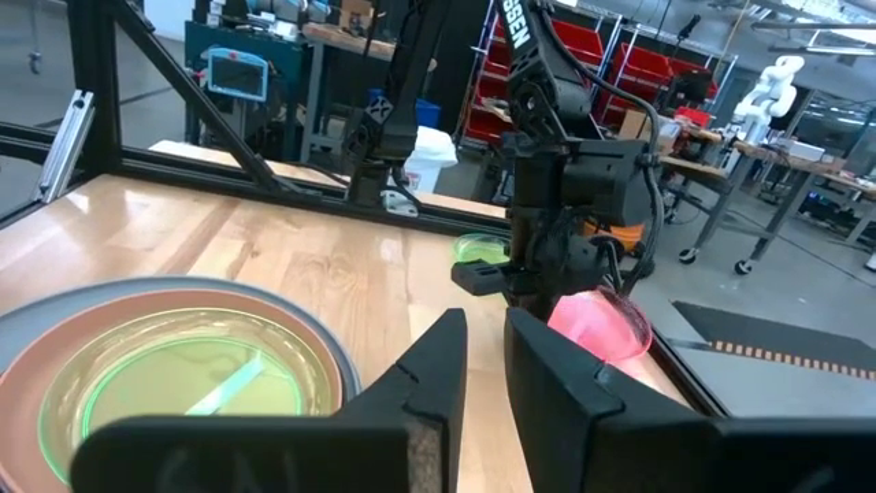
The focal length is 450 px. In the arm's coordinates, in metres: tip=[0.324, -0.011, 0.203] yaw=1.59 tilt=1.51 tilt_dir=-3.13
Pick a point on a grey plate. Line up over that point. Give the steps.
Grey plate: at (29, 321)
Going straight down, the gripper lands: below the picture
Gap right in the picture ≈ -0.282 m
Gap up in the picture ≈ 0.185 m
Picture right, in the arm's axes = (cos(yaw), sin(yaw)) = (cos(1.59), sin(1.59)) = (-0.019, 1.000)
Picture up, in the arm's axes = (-sin(yaw), cos(yaw)) = (-1.000, -0.019)
Move = gap right * picture right + gap up * picture up = -0.282 * (-0.019, 1.000) + 0.185 * (-1.000, -0.019) = (-0.180, -0.286) m
Target = tip + move = (0.324, -0.011) + (-0.180, -0.286) = (0.144, -0.297) m
Distance to move = sqrt((-0.180)^2 + (-0.286)^2) = 0.338 m
Lined up already (within 0.02 m)? 0.338 >= 0.02, so no
